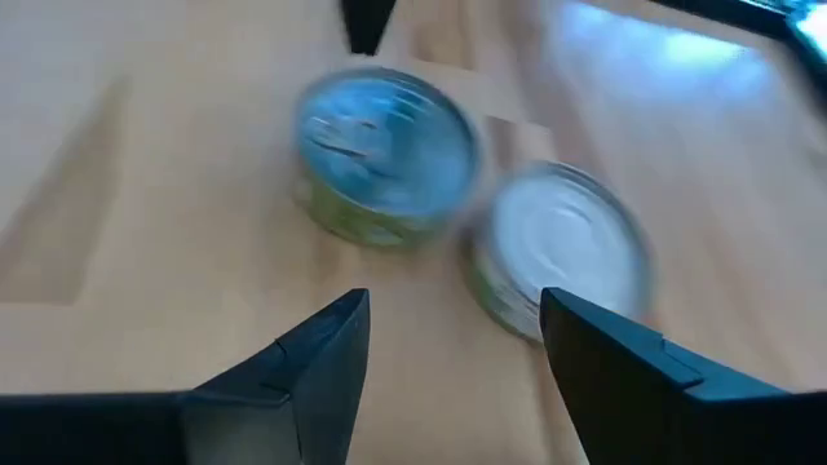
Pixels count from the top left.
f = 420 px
<question>From the camera's perspective, if the gripper moves sideways to knock the can seen at <556, 238> aside, is the gripper side farthest from the can seen at <556, 238> its left or right?</question>
<answer>Left</answer>
<question>As seen from the camera, a string stretched from the gripper to the can seen at <556, 238> would run in which direction, left or right?</question>
<answer>Right</answer>
